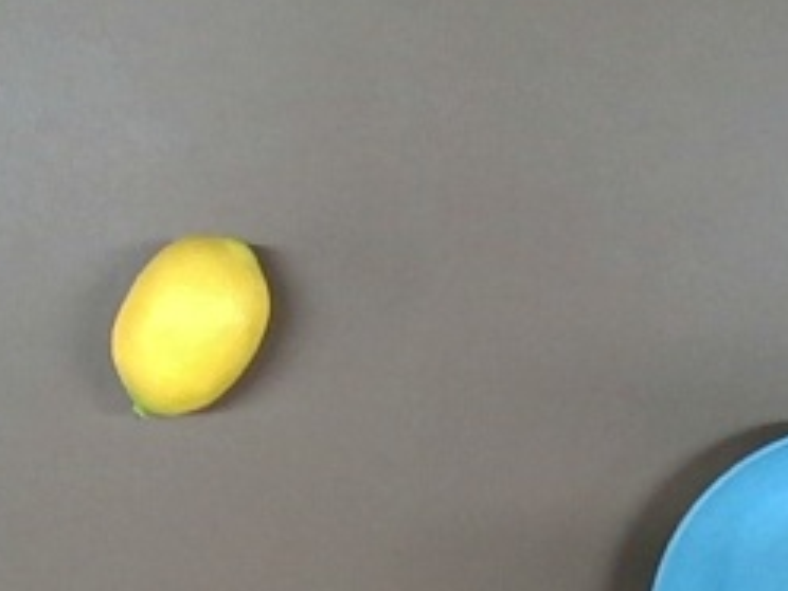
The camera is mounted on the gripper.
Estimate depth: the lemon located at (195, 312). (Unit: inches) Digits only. 20.8
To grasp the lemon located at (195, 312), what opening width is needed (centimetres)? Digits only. 6.6
